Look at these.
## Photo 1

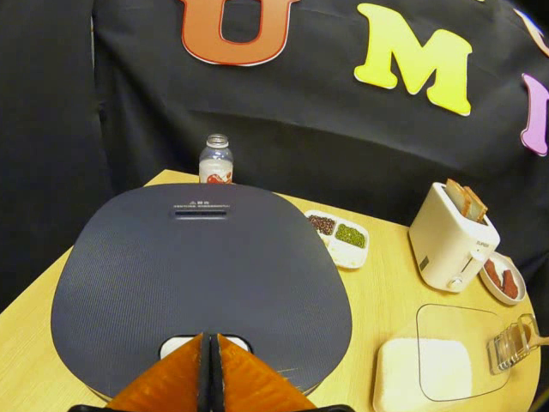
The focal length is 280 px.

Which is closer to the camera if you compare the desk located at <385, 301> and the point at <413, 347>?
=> The point at <413, 347> is in front.
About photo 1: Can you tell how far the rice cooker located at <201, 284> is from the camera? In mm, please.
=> It's roughly 164 millimetres from the lens.
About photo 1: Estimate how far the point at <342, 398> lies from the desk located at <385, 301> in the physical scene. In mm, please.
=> Best guess: 217 millimetres.
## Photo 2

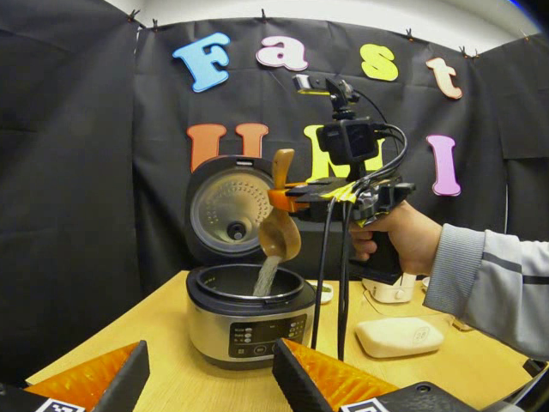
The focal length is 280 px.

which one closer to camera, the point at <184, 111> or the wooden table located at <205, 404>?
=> Looks like the wooden table located at <205, 404>.
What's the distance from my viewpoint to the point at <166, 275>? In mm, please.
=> Close to 1017 millimetres.
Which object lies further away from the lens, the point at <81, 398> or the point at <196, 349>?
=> The point at <196, 349>.
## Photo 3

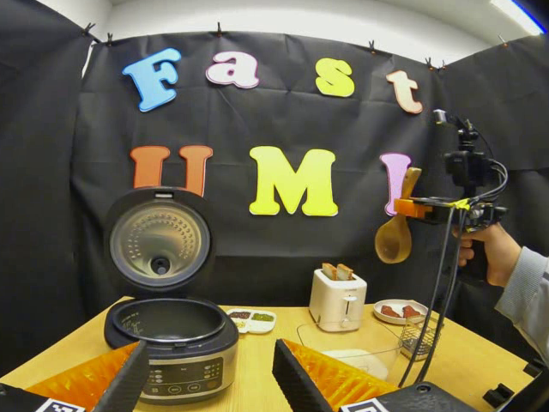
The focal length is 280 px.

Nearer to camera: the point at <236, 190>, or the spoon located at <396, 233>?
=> Should be the spoon located at <396, 233>.
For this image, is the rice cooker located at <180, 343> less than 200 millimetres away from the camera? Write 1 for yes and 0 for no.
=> 0
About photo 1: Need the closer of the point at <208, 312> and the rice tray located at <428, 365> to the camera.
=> The point at <208, 312>, I think.
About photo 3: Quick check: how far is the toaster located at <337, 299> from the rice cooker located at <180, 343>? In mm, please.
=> 470 millimetres or so.
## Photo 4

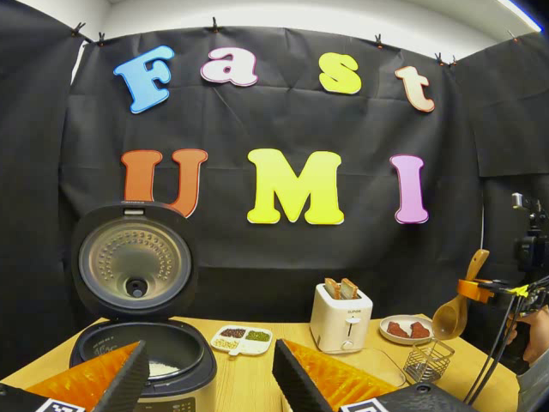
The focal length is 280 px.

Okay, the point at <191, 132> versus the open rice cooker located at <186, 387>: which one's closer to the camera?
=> the open rice cooker located at <186, 387>
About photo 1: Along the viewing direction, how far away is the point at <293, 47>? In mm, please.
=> The point at <293, 47> sits about 569 millimetres away.
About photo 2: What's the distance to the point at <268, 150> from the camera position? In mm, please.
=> The depth is 1046 millimetres.
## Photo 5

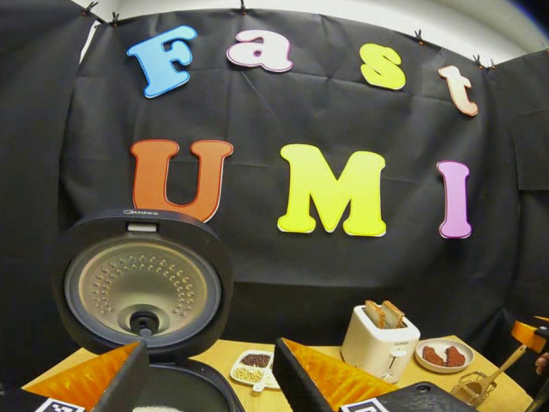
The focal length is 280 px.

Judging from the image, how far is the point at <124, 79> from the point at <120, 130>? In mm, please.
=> Looks like 250 millimetres.
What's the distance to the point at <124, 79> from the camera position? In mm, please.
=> It's about 782 millimetres away.
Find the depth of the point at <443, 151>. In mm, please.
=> Close to 838 millimetres.
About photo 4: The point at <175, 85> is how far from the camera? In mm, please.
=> 937 millimetres.
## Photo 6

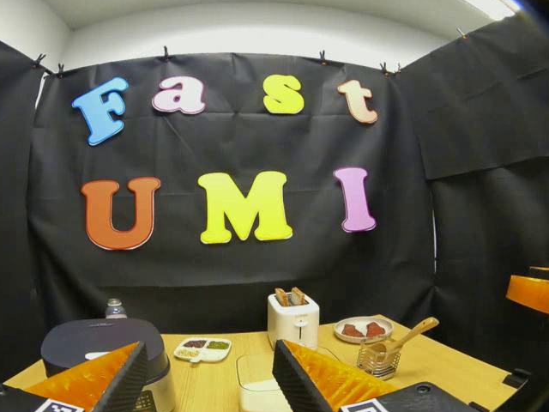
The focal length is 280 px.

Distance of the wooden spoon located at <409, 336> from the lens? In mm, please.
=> 466 millimetres from the camera.
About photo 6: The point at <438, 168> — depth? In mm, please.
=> Maybe 1136 millimetres.
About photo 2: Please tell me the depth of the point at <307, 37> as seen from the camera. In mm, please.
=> I'd estimate 1058 millimetres.
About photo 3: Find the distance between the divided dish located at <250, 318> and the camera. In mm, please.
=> About 737 millimetres.
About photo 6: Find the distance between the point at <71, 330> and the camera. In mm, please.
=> It's about 341 millimetres away.
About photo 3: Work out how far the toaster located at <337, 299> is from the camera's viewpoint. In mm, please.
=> 679 millimetres from the camera.
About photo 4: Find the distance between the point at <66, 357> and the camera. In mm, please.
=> Roughly 391 millimetres.
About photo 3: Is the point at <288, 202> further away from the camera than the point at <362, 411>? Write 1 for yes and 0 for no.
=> 1
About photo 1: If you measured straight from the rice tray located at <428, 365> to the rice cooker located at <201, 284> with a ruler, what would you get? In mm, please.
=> approx 361 millimetres
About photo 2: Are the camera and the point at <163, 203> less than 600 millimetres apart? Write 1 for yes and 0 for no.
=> 0
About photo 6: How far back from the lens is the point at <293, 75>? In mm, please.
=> Estimated at 1177 millimetres.
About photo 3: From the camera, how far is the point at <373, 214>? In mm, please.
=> It's about 1058 millimetres away.
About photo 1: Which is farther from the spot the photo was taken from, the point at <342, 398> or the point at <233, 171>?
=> The more distant is the point at <233, 171>.
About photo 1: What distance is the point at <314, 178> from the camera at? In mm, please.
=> It's roughly 747 millimetres from the lens.
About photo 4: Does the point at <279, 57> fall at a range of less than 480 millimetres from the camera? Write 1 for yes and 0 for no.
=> 0
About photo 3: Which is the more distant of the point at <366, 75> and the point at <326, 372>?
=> the point at <366, 75>
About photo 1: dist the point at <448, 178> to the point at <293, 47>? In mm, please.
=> 570 millimetres
